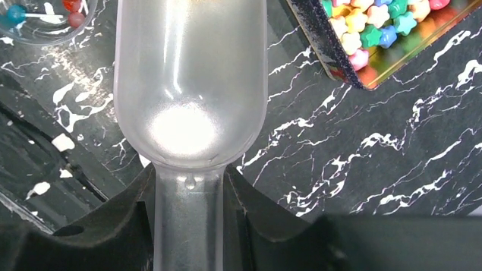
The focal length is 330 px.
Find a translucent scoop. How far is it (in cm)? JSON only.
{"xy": [190, 26], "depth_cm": 11.5}
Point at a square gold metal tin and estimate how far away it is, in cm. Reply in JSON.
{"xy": [445, 17], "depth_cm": 34.1}
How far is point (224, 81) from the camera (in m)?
0.118
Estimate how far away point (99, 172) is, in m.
0.357
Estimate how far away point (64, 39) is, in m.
0.294
